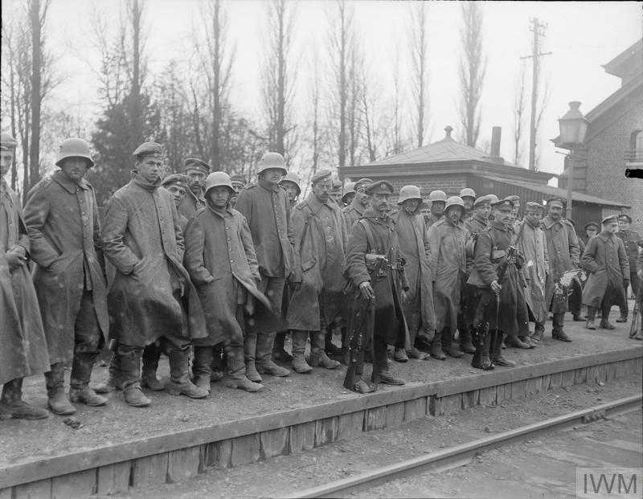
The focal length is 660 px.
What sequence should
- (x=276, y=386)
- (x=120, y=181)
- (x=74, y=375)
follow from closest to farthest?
(x=74, y=375) < (x=276, y=386) < (x=120, y=181)

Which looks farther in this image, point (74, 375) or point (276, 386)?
point (276, 386)

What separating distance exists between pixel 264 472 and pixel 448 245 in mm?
4510

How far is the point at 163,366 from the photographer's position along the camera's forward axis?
24.7 ft

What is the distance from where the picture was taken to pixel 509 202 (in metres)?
8.78

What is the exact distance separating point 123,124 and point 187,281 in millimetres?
14590

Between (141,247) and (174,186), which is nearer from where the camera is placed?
(141,247)

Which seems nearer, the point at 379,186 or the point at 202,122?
the point at 379,186

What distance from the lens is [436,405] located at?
25.3 ft

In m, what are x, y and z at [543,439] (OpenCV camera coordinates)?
(2.51, 2.14, 7.46)

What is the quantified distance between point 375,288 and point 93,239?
294cm

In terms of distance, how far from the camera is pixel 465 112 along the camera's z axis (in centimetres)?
2272

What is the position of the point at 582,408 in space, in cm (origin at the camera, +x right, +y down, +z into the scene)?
(348, 213, 882)

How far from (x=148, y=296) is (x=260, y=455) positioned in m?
1.73

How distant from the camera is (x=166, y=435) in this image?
201 inches

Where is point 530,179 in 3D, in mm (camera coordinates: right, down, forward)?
(6709, -2241, 21156)

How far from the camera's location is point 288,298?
762 centimetres

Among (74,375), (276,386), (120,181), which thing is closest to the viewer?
(74,375)

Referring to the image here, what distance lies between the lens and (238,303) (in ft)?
21.1

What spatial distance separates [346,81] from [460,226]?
34.9 ft

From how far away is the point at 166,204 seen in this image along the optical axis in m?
6.09

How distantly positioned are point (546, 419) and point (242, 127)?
17331mm

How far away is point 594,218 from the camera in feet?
48.5
